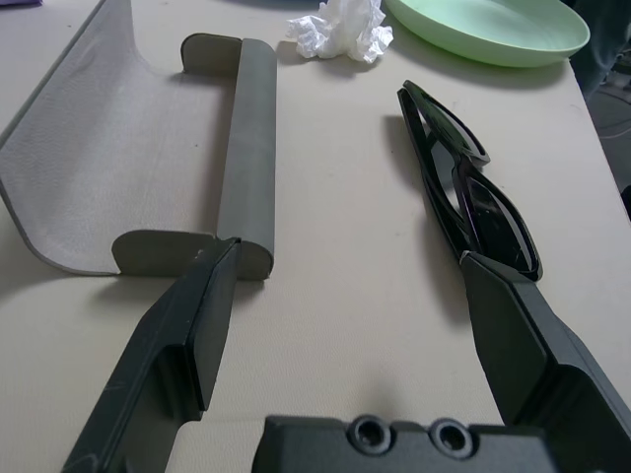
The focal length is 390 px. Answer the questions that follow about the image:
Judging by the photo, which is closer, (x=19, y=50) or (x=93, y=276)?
(x=93, y=276)

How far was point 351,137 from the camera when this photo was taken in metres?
0.24

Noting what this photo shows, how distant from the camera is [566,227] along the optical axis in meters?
0.22

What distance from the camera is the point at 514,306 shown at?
3.63 inches

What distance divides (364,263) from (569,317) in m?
0.10

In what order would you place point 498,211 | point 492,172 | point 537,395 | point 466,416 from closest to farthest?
point 537,395 → point 466,416 → point 498,211 → point 492,172

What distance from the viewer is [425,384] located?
6.01 inches

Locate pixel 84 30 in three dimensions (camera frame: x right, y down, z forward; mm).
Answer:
(-100, -90, 167)

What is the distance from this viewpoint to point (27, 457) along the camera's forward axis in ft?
0.39

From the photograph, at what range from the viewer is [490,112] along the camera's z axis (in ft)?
0.93

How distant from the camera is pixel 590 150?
0.901ft

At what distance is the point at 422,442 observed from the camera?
0.06 m

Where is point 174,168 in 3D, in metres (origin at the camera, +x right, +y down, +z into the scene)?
(-0.072, -0.036, 0.199)

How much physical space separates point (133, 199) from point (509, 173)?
0.22 m

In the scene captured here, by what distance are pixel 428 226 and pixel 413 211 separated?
12 millimetres

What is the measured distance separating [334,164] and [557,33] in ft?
1.02

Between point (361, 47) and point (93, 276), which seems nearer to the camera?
point (93, 276)

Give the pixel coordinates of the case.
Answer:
[149,149]
